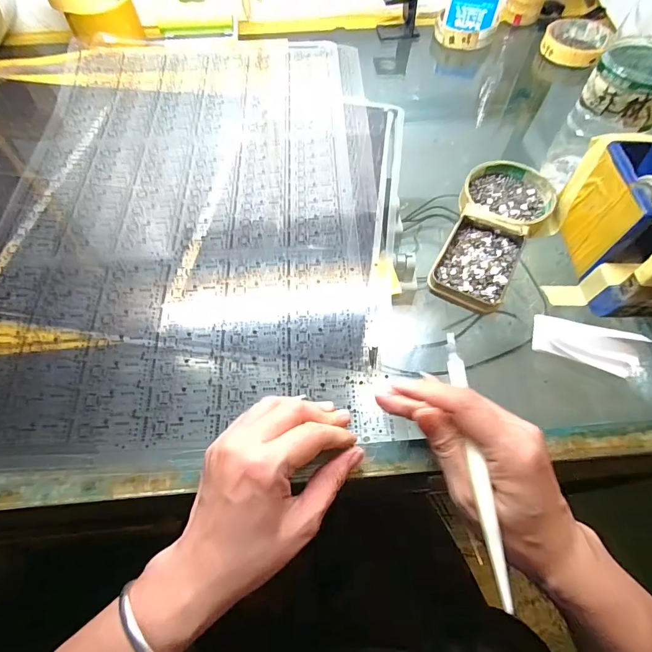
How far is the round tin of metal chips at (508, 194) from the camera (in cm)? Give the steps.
Endpoints: (465, 179), (554, 210)
True size ≈ 9.1 cm
Size in pixels = √((554 - 465)² + (210 - 179)²) = 94 px
Focal length ≈ 380 px
Depth = focal length · true size / size in pixels = 380 · 9.1 / 94 = 36.8 cm
